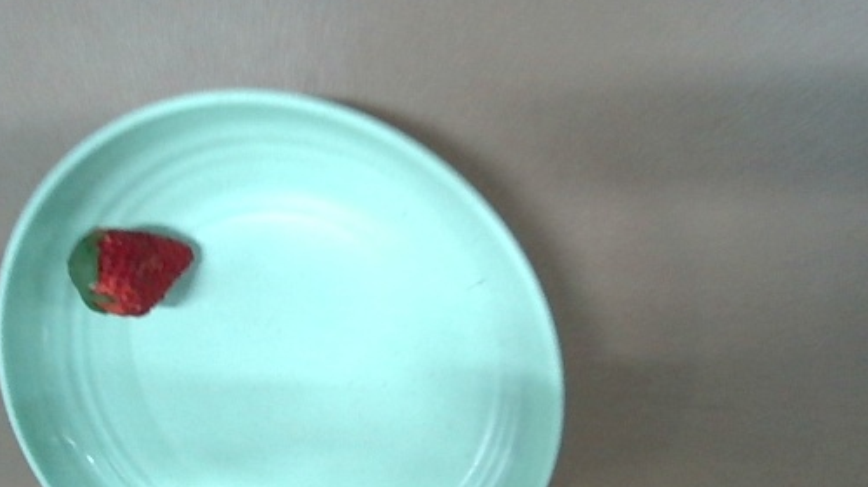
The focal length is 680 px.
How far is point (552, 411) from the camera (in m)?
0.21
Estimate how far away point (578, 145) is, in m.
0.21
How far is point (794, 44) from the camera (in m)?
0.19
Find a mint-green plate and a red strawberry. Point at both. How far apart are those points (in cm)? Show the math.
Mint-green plate: at (355, 360), depth ≈ 24.0 cm
Red strawberry: at (124, 270), depth ≈ 21.9 cm
Offset in the image plane ≈ 8.1 cm
Depth offset = 24.0 − 21.9 = 2.1 cm
Distance = √(offset in the image plane² + depth offset²) = √(8.1² + 2.1²) = 8.4 cm
